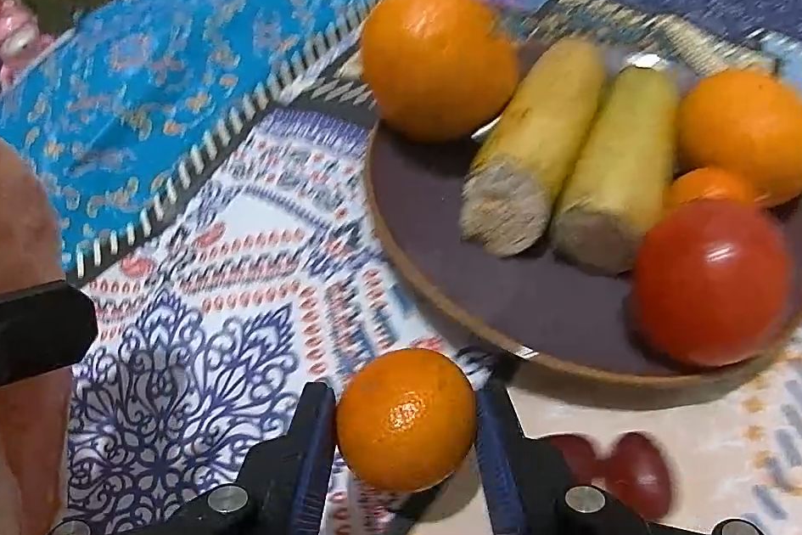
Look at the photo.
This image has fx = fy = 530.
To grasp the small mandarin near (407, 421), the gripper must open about 28 mm.
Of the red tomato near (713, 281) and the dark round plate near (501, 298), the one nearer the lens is the red tomato.
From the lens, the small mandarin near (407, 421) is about 97 mm away.
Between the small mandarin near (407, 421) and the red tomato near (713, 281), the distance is 86 mm.
